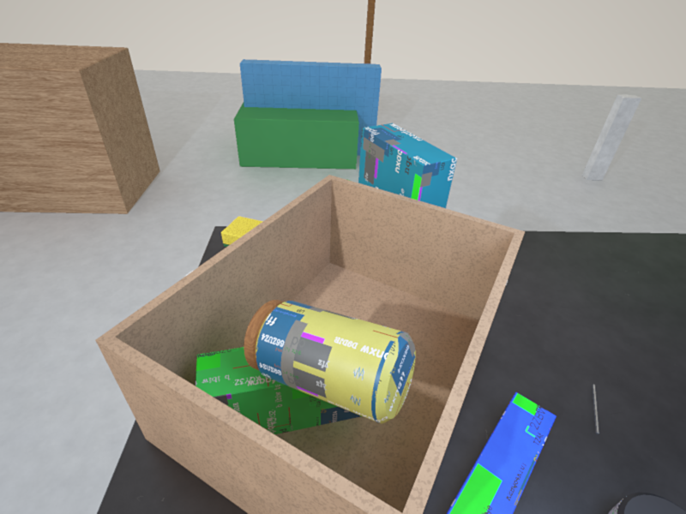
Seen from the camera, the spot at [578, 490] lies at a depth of 43 cm.
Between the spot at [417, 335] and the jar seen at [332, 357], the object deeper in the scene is the spot at [417, 335].
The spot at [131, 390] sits 38 cm from the camera.
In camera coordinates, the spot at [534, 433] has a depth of 44 cm.
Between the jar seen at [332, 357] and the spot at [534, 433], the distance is 27 cm.
